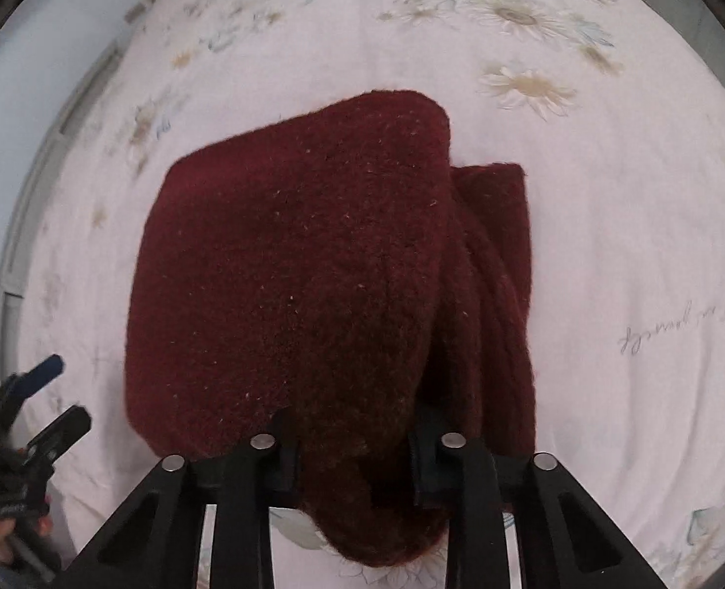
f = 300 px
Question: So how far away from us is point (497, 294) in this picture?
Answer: Approx. 12.5 cm

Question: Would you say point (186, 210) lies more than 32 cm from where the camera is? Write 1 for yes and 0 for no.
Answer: 0

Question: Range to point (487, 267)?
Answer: Approx. 13.0 cm

